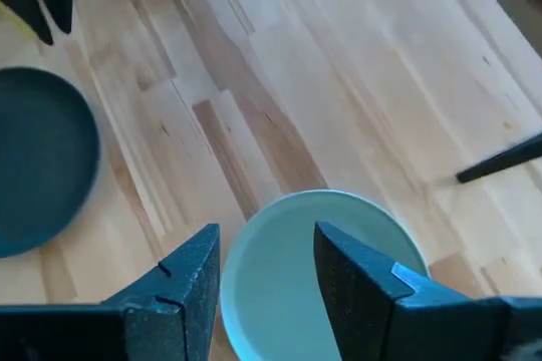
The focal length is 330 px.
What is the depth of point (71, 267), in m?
0.33
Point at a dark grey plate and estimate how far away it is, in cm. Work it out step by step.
Position in the image: (7, 148)
Endpoints: (5, 69), (5, 256)
Size in the image = 256 - 69 = 187 px
Physical size ≈ 19.8 cm
Distance = focal length * physical size / size in the image = 330 * 19.8 / 187 = 34.9 cm
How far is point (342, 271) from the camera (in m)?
0.08
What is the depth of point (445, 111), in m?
0.33
